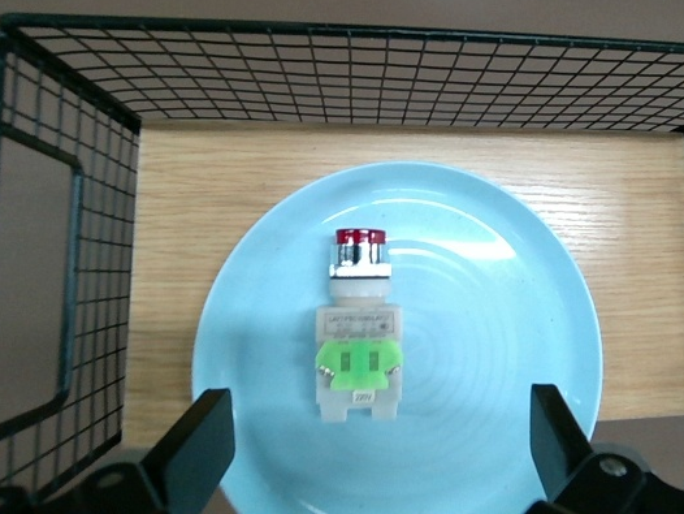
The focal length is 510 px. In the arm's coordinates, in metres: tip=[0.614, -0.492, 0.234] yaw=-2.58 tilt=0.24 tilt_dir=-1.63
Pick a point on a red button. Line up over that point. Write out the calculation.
Red button: at (356, 325)
Spot straight below the gripper: (375, 364)
Error right in the image: about -0.007 m
Error up in the image: about 0.016 m
Image right, in the arm's axes = (cos(yaw), sin(yaw)) = (cos(-2.58), sin(-2.58)) = (-0.846, -0.533)
Image up, in the arm's axes = (-sin(yaw), cos(yaw)) = (0.533, -0.846)
Move = error right * image right + error up * image up = -0.007 * (-0.846, -0.533) + 0.016 * (0.533, -0.846) = (0.014, -0.010) m
Target = tip + move = (0.614, -0.492) + (0.014, -0.010) = (0.628, -0.502) m
Distance to move = sqrt(0.014^2 + (-0.010)^2) = 0.017 m
Lined up to begin with (within 0.02 m)? 0.017 < 0.02, so yes
